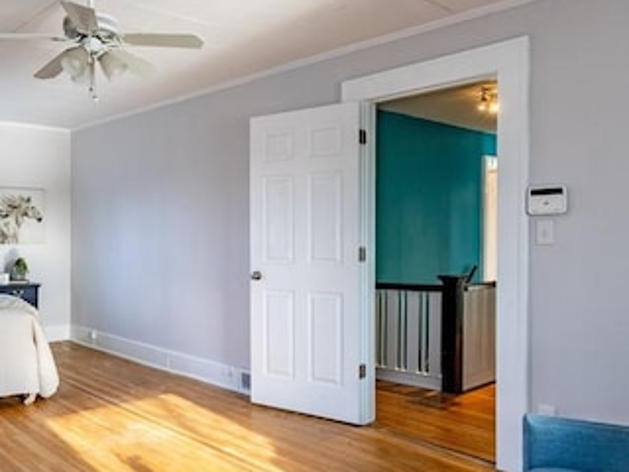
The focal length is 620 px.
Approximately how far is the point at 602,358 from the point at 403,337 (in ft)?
8.16

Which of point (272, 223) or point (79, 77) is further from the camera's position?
point (272, 223)

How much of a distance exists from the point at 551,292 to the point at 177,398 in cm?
271

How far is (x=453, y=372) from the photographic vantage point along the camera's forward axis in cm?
531

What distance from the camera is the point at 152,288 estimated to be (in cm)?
585

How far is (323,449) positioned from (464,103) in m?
3.67

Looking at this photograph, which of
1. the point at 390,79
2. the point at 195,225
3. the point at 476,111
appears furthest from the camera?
the point at 476,111

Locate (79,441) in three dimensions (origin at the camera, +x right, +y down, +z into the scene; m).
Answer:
(-1.42, 1.25, 3.47)

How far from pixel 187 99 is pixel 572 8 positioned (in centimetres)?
312

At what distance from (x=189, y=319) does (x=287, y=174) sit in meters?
1.79

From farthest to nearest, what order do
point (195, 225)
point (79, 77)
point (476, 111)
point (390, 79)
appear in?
1. point (476, 111)
2. point (195, 225)
3. point (390, 79)
4. point (79, 77)

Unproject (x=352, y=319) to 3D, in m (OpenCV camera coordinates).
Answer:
(0.23, 0.55, 4.16)

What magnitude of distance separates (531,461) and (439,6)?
94.4 inches

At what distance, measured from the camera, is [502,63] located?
3.64 meters

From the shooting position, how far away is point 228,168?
16.8 feet

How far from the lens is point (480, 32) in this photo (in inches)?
148

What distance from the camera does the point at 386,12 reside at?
12.1 feet

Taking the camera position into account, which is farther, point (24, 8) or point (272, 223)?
point (272, 223)

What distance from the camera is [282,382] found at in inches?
176

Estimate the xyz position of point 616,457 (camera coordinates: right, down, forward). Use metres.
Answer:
(1.01, 0.77, 2.34)

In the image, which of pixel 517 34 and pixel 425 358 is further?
pixel 425 358

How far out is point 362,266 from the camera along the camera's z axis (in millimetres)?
4174

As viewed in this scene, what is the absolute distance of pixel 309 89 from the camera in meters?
4.56
